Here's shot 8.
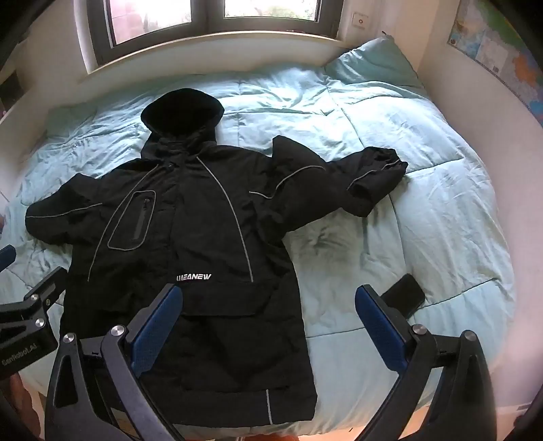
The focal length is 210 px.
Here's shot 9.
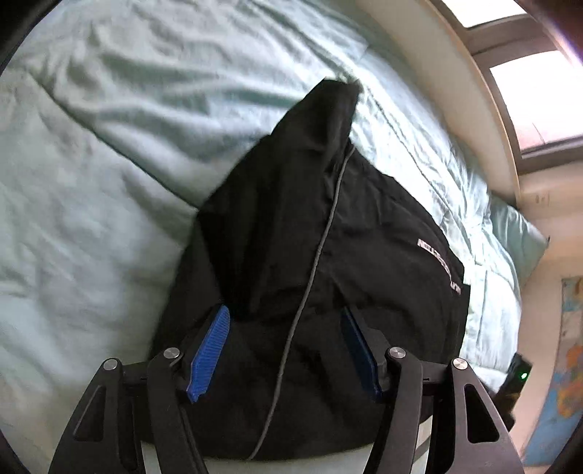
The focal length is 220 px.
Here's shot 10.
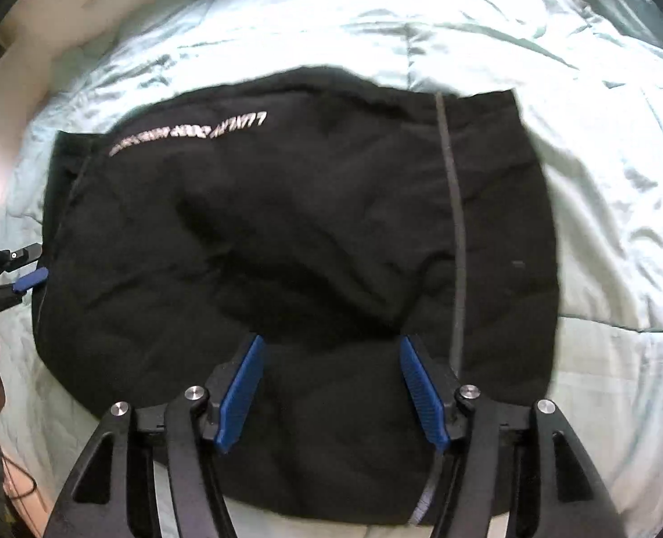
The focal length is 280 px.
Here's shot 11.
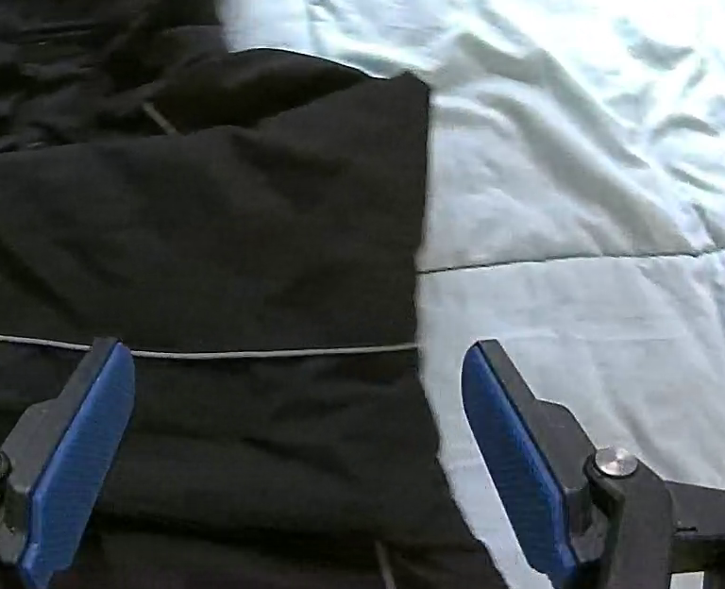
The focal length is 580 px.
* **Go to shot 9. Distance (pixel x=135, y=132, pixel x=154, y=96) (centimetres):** 4.4
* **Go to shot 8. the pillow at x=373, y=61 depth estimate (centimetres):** 55.6
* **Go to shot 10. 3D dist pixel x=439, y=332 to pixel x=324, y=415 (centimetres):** 6.8
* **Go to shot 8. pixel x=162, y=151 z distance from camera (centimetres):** 50.6
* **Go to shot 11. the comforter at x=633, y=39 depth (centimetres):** 38.0
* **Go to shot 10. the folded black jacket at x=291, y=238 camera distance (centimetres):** 13.7
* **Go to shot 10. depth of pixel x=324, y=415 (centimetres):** 11.7
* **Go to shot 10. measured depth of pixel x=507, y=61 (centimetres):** 21.9
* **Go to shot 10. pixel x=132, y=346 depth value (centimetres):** 13.0
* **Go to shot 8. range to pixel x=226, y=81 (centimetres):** 71.8
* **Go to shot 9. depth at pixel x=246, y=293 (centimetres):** 15.2
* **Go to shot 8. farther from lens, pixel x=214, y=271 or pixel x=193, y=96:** pixel x=193, y=96
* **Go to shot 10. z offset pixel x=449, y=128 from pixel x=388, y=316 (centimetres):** 2.9
